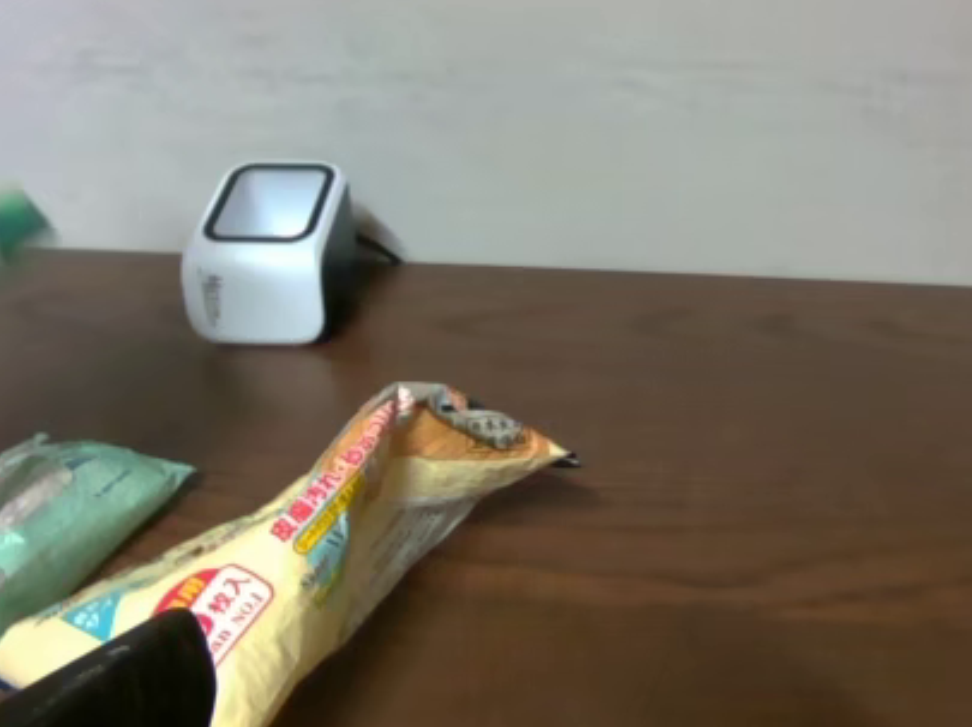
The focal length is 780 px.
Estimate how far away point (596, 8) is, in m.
0.520
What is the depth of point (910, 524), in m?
0.364
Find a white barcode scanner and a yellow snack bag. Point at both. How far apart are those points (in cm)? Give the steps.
White barcode scanner: at (272, 245), depth ≈ 47.5 cm
Yellow snack bag: at (282, 579), depth ≈ 23.5 cm
Difference across the image ≈ 17.7 cm
Depth difference = 47.5 − 23.5 = 24.0 cm
Straight-line distance = √(difference across the image² + depth difference²) = √(17.7² + 24.0²) = 29.8 cm
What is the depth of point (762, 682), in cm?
28.8
